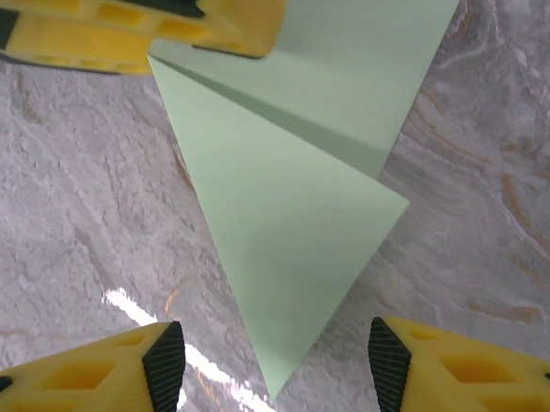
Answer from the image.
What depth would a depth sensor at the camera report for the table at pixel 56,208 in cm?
about 17.3 centimeters
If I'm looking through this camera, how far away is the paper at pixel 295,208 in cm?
about 14.2 centimeters
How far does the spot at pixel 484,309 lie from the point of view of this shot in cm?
about 13.4 centimeters
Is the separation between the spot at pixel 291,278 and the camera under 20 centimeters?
yes
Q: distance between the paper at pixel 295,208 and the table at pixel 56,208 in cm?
about 11.6 centimeters
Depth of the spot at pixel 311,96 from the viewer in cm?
about 15.6 centimeters
